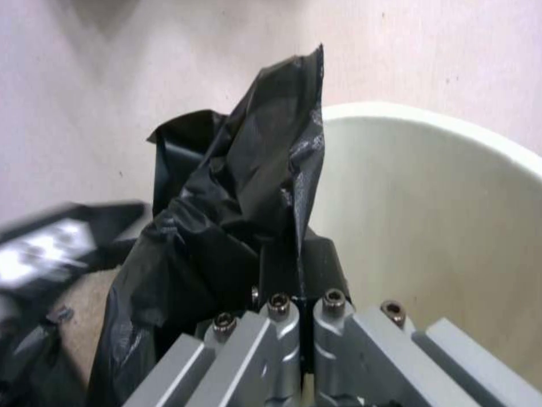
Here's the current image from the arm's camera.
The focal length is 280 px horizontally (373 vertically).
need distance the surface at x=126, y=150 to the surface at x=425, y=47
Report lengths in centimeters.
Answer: 44.1 cm.
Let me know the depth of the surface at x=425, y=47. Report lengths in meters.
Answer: 0.345 m.
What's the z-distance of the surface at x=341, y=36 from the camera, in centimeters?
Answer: 34.3 cm.
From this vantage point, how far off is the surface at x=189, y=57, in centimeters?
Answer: 36.3 cm.
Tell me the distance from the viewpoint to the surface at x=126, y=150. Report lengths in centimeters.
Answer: 44.1 cm.
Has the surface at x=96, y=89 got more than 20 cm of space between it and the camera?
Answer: Yes.
